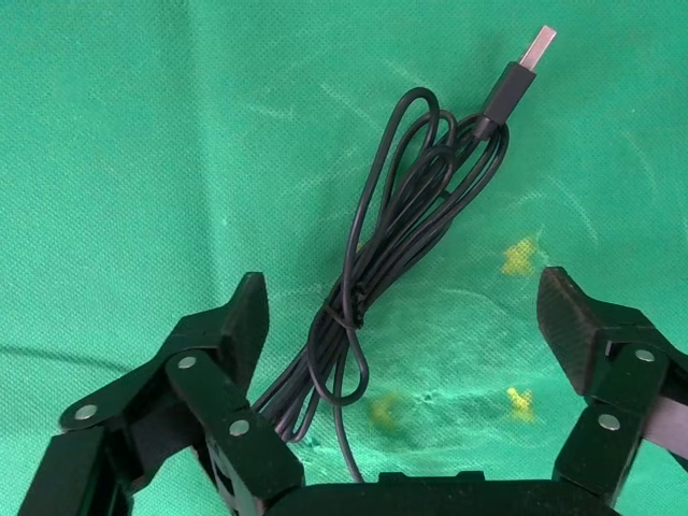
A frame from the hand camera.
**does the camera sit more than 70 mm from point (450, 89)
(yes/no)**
Yes

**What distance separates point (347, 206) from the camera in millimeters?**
148 mm

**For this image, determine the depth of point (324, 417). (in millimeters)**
161 mm

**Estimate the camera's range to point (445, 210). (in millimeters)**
141 mm

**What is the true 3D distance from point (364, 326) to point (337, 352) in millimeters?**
12 mm

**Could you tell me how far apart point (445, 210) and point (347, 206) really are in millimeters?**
30 mm

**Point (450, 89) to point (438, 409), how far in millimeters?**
105 mm

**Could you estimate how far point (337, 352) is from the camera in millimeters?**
152 mm

